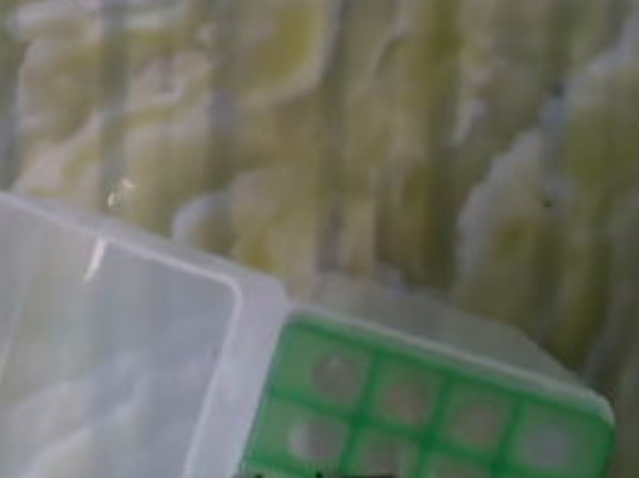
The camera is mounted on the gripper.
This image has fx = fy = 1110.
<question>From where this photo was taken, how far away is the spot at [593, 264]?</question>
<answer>0.399 m</answer>
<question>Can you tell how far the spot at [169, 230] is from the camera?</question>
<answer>0.401 m</answer>
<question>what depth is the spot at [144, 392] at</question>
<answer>0.406 m</answer>
